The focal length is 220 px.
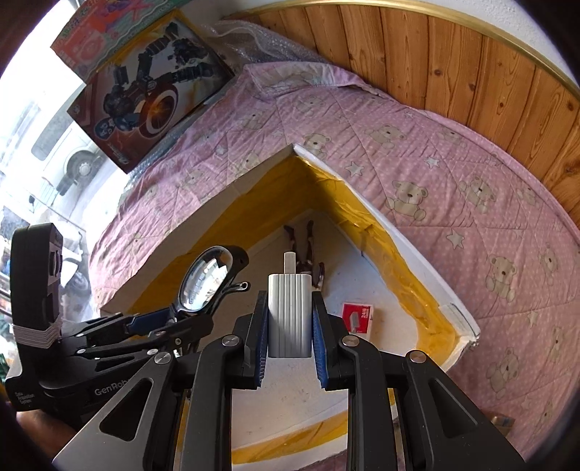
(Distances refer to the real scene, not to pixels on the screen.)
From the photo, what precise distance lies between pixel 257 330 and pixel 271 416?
0.693ft

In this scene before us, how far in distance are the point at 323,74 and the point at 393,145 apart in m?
0.252

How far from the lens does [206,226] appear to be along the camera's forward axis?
220 millimetres

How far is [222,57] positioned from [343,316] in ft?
2.286

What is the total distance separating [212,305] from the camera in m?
0.160

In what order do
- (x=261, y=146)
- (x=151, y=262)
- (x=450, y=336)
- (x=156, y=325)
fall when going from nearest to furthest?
(x=450, y=336) < (x=156, y=325) < (x=151, y=262) < (x=261, y=146)

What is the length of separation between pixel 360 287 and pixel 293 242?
0.329 ft

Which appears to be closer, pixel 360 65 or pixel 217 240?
pixel 217 240

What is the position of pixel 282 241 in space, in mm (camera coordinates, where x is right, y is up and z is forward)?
(-6, -2, 291)

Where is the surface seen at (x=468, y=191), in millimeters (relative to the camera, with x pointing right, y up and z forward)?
(267, 71, 244)

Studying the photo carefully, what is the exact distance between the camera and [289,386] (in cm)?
21.8

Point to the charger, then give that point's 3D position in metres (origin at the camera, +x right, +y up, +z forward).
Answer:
(290, 315), at (0.001, -0.036, 0.102)

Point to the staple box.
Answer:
(357,319)

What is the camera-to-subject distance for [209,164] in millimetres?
420

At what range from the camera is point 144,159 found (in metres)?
0.504

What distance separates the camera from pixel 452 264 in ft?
0.718

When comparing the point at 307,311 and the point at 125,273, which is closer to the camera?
the point at 307,311

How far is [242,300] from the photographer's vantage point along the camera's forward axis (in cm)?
27.8

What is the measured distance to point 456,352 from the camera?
99mm
